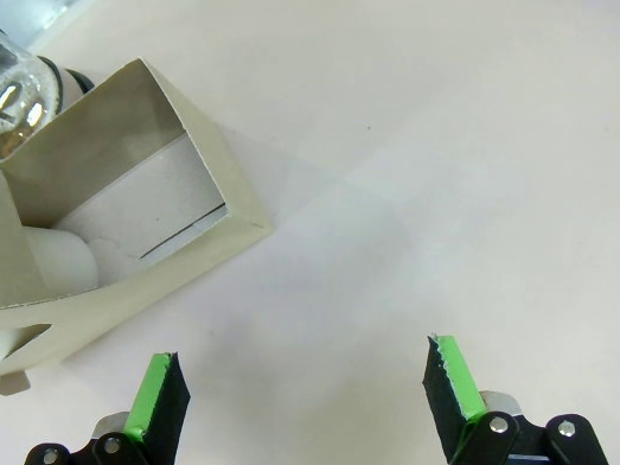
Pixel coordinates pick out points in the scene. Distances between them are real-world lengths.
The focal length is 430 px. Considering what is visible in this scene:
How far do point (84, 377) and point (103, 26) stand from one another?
25.5 centimetres

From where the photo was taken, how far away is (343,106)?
0.247 meters

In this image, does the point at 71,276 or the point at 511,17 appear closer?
the point at 71,276

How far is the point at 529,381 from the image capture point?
0.218m

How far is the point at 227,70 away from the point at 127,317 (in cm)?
16.7

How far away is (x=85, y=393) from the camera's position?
0.248m

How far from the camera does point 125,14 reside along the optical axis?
0.896ft

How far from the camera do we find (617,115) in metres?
0.226

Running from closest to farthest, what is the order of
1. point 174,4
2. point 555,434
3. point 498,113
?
point 555,434, point 498,113, point 174,4

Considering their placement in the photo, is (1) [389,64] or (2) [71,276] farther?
(1) [389,64]

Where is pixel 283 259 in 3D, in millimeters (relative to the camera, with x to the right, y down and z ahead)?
(-15, 15, 242)

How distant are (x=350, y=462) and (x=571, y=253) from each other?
0.587 ft

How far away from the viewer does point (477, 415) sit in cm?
9.4

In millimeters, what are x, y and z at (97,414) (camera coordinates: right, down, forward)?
(-141, 121, 245)

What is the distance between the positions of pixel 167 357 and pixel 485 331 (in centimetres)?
17.5

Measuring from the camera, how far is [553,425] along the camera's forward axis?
0.085 metres

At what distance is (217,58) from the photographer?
260 millimetres

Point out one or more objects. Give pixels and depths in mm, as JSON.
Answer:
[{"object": "carrier", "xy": [133, 205], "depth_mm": 255}]
